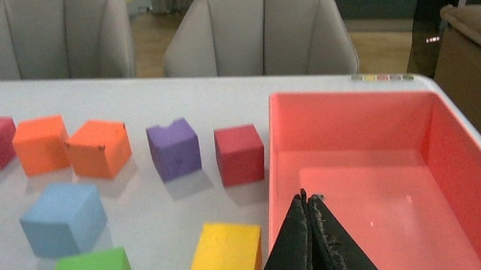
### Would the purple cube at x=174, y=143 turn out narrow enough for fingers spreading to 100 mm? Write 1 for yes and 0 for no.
1

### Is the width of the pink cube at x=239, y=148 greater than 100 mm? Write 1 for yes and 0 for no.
0

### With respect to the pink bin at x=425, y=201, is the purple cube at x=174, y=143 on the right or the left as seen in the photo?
Left.

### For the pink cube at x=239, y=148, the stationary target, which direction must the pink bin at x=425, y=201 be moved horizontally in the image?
Left.

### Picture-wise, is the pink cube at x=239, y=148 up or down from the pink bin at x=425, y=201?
Up.

